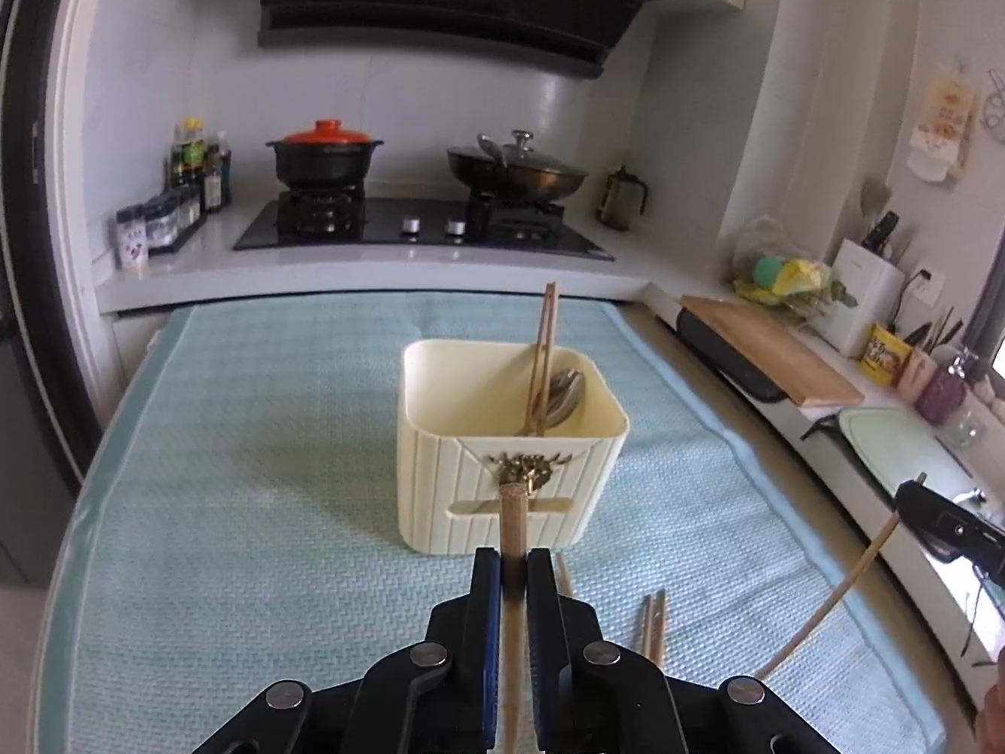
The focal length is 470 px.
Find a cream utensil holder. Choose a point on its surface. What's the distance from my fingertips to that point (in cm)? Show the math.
Where the fingertips would meet: at (507, 565), depth: about 13.1 cm
Cream utensil holder: at (464, 392), depth: about 40.6 cm
Forward = object depth - fingertip depth = 40.6 - 13.1 = 27.5 cm
Right of the fingertips: about -3.8 cm
Down from the fingertips: about -8.0 cm
Distance = sqrt(forward^2 + right^2 + down^2) = sqrt(27.5^2 + (-3.8)^2 + (-8.0)^2) = 28.9 cm
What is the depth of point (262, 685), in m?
0.253
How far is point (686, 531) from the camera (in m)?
0.440
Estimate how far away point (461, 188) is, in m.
1.155
